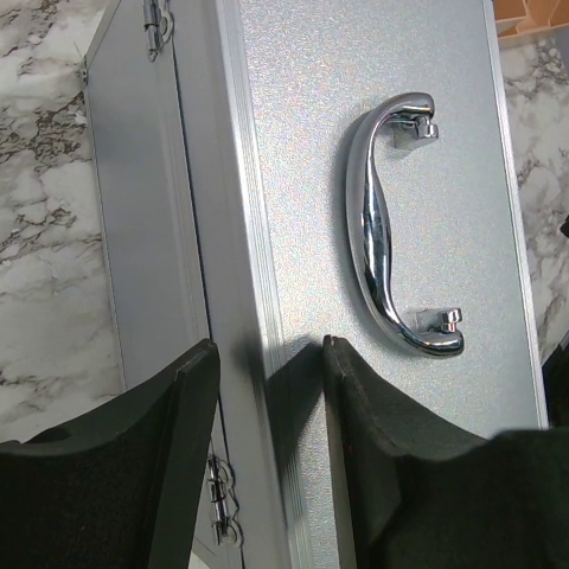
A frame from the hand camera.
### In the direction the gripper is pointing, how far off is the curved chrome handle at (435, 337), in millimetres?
about 14 millimetres

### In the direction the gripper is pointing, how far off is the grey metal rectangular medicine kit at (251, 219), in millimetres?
about 23 millimetres

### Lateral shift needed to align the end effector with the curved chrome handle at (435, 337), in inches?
2.4 inches to the right

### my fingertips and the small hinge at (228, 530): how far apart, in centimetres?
about 6.6 centimetres

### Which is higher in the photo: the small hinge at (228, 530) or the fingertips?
the fingertips

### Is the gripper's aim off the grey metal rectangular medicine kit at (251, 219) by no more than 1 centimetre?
nope

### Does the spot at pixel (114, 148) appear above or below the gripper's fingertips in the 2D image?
above

